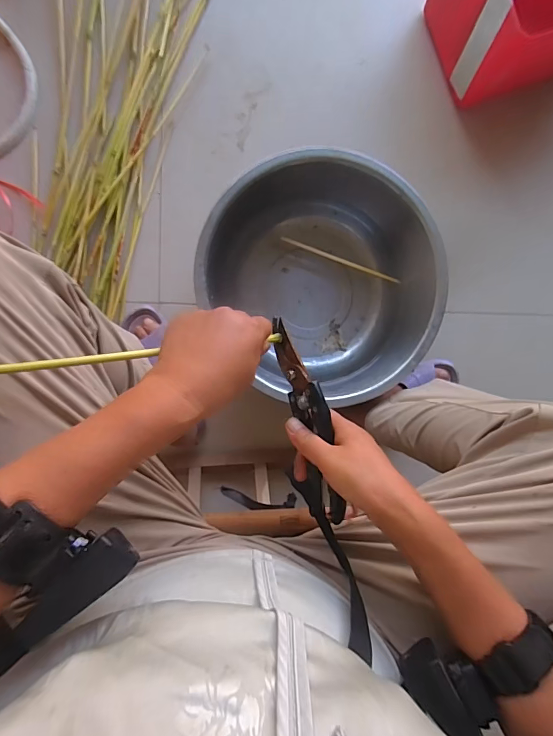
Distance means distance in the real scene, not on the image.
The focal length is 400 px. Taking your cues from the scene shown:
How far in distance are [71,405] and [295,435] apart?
0.190m

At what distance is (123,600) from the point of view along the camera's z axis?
0.960ft

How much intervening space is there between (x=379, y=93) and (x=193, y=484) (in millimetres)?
767

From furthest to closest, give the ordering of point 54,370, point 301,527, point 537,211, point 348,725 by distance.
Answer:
point 537,211 → point 301,527 → point 54,370 → point 348,725

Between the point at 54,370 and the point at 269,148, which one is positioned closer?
the point at 54,370

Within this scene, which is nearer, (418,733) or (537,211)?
(418,733)

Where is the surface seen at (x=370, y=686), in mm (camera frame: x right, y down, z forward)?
(53, 180, 229)

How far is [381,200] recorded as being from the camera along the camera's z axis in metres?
0.705

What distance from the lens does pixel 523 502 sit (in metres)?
0.343

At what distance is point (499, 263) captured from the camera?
0.889 meters

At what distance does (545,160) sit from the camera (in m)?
0.799

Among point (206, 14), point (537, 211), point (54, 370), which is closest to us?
point (54, 370)

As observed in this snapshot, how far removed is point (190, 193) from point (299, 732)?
29.41 inches

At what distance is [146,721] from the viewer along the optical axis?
0.592 feet

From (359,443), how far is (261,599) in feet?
0.463

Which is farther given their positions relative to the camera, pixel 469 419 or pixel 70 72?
pixel 70 72

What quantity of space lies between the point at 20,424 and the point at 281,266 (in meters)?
0.530

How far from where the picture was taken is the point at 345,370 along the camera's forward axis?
2.401ft

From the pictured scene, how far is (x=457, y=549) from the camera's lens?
0.962ft

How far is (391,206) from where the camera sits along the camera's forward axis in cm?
70.3

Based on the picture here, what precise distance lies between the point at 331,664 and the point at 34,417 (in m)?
0.269

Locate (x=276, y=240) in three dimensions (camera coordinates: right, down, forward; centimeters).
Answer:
(0.0, -22.3, 70.6)

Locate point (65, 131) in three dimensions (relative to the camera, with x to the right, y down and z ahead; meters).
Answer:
(-0.362, -0.406, 0.694)
